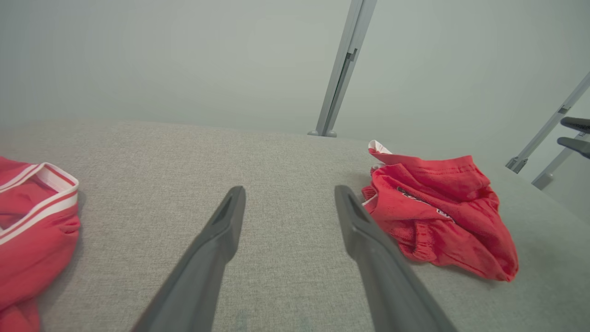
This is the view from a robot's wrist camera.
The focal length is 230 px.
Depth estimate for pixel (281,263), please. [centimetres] 20.8cm.
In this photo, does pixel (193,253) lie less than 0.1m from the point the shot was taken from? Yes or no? Yes.
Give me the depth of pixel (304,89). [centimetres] 67.3cm.
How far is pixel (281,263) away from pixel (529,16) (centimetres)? 106.6cm.
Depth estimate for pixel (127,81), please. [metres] 0.559m.
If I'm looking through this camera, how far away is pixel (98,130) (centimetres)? 32.9cm.
